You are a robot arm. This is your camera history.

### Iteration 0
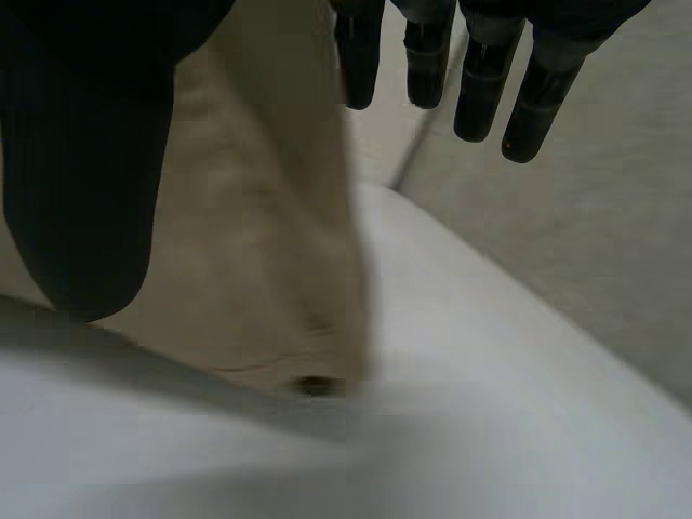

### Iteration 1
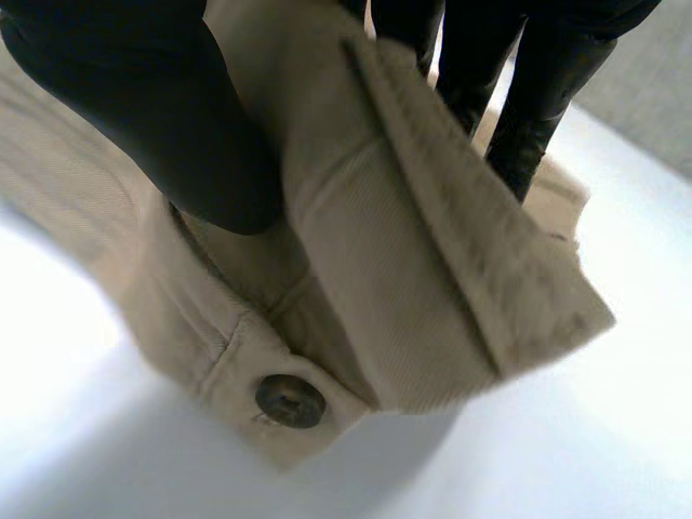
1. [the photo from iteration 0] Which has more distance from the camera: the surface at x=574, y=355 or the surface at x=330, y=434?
My answer is the surface at x=574, y=355.
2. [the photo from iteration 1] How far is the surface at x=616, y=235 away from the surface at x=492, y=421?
roughly 0.258 m
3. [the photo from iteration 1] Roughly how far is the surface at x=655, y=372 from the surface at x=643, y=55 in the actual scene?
Roughly 0.507 m in a straight line.
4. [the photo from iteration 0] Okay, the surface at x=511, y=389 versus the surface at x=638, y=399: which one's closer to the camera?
That would be the surface at x=511, y=389.
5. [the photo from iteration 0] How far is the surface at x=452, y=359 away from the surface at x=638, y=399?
It's about 0.247 m.
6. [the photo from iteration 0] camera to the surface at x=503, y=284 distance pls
Around 0.611 m.
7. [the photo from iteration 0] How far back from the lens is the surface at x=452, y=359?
Roughly 0.340 m.
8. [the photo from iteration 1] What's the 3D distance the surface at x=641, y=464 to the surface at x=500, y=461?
roughly 0.088 m
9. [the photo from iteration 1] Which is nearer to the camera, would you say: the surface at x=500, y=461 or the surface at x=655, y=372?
The surface at x=500, y=461 is nearer the lens.
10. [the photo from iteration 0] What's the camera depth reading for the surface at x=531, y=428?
Somewhere near 0.297 m.
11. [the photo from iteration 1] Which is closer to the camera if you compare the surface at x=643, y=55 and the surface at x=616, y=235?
That's the surface at x=616, y=235.
